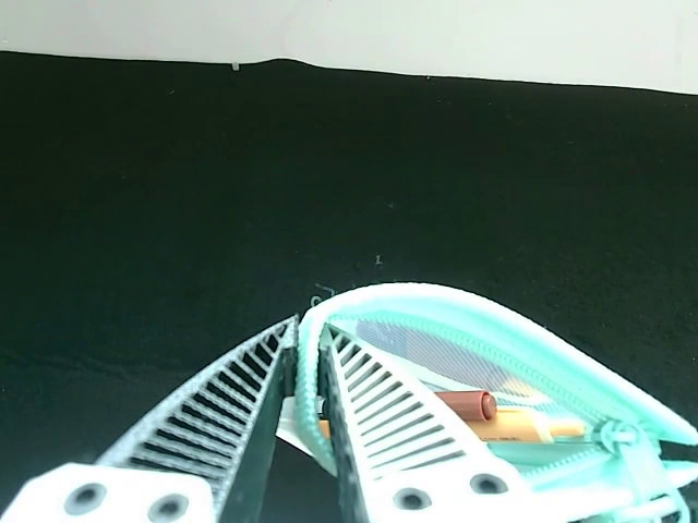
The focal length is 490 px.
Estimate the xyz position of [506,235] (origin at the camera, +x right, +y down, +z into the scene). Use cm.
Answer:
(10.2, -2.0, 31.8)

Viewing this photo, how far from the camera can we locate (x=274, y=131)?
1.160ft

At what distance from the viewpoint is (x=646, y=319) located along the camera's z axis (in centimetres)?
29.5

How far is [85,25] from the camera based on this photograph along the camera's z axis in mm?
399

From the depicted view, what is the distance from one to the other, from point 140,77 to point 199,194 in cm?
11.8

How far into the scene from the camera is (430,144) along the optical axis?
34.5 cm

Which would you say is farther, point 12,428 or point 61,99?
point 61,99

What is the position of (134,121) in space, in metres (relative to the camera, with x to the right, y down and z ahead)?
(-0.155, -0.106, 0.360)

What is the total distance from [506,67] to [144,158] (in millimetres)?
274

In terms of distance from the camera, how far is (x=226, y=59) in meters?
0.385

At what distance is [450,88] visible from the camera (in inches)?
14.35

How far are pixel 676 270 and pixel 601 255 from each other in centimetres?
4.5

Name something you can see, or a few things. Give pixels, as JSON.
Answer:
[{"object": "zip slider", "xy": [617, 436]}, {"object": "stationery", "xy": [465, 405]}]

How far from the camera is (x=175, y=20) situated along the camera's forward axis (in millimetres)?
397

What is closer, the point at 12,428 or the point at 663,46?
the point at 12,428

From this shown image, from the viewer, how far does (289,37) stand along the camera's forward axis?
0.390m

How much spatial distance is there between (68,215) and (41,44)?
0.560ft
